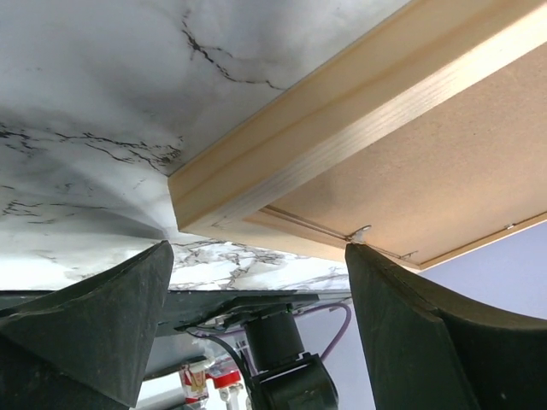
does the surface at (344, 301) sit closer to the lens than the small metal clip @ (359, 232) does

No

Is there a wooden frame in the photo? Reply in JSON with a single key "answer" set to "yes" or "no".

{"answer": "yes"}

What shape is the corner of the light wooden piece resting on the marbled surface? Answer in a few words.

A squared, right-angled corner

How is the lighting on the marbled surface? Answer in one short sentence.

It is brightly lit in places, with soft shadows near the gripper and the wood.

